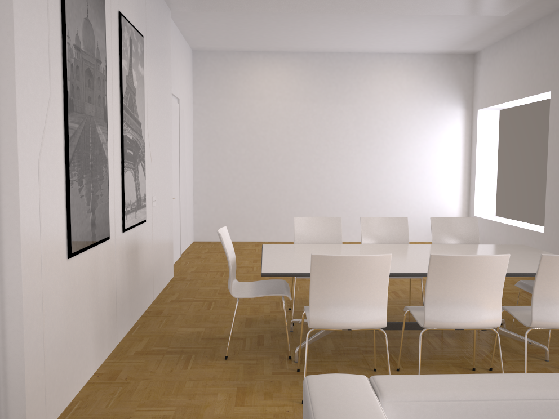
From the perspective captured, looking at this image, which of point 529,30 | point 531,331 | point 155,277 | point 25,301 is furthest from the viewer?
point 529,30

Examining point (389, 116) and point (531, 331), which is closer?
point (531, 331)

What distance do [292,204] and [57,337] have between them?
22.1 ft

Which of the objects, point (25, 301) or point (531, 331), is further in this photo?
point (531, 331)

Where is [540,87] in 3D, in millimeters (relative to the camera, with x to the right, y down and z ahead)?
(3653, -1711, 6990)

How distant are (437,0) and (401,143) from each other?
383cm

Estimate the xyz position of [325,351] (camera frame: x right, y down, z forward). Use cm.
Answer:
(36, 110, 389)

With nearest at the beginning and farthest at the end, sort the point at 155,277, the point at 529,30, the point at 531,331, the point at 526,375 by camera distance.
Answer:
the point at 526,375 → the point at 531,331 → the point at 155,277 → the point at 529,30

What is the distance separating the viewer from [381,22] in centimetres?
720

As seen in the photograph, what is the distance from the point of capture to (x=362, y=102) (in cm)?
920

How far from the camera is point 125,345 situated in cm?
399

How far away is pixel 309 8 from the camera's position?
5.97m

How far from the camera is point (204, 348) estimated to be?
393 centimetres

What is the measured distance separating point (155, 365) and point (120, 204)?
1.31 meters

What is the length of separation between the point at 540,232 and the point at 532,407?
645 cm

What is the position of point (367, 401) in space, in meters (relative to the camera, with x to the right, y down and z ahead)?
(0.22, 0.48, 1.26)

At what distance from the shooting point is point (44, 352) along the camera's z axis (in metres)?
2.68

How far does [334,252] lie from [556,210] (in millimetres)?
4052

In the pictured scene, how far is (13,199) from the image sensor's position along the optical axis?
93.8 inches

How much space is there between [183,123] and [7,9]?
5832 millimetres

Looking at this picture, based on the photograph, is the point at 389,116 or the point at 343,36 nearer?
the point at 343,36

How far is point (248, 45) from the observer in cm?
860

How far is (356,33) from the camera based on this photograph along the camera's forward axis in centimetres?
780
